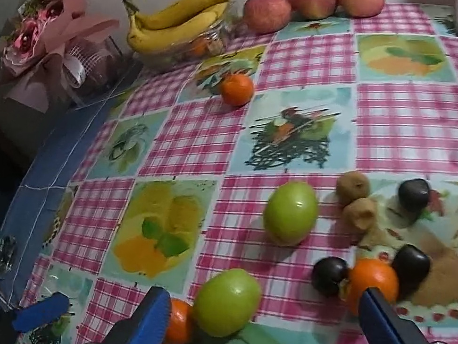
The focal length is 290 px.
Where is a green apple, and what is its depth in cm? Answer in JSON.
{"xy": [225, 304], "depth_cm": 17.7}
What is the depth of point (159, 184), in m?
0.303
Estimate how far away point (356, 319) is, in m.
0.177
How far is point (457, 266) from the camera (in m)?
0.168
